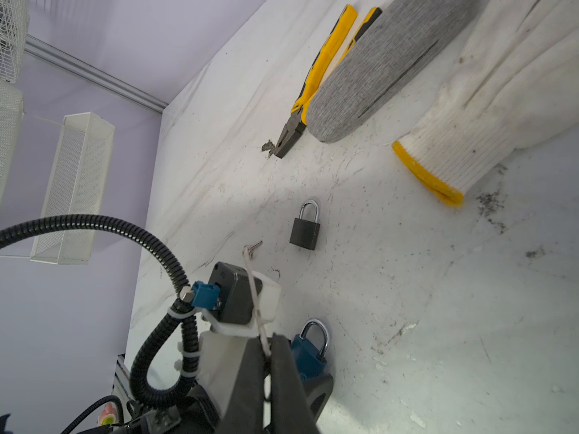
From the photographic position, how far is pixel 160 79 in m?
0.660

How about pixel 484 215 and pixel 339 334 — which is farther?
pixel 339 334

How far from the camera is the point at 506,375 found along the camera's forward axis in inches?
6.52

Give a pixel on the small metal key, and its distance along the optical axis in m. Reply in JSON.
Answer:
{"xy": [256, 245], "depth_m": 0.334}

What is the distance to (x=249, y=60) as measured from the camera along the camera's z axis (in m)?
0.428

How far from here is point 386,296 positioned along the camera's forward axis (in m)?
0.217

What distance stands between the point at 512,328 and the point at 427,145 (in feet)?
0.416

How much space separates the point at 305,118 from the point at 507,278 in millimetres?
213

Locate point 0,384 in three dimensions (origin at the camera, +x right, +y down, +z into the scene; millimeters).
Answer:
(-640, 348, 483)

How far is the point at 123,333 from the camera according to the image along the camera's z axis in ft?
2.173

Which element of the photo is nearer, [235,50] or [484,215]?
[484,215]

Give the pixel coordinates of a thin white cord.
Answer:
(254,292)

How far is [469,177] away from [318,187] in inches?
5.27

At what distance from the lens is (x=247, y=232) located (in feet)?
1.159

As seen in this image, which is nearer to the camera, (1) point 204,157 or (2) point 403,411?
(2) point 403,411

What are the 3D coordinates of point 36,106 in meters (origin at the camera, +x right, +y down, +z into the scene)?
(-0.639, -0.261, 0.542)

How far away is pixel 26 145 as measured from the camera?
51.8 cm

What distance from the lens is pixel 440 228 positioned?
0.653 feet

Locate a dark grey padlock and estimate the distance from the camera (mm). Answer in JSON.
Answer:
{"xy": [305, 228], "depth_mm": 270}

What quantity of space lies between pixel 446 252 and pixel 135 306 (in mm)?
713
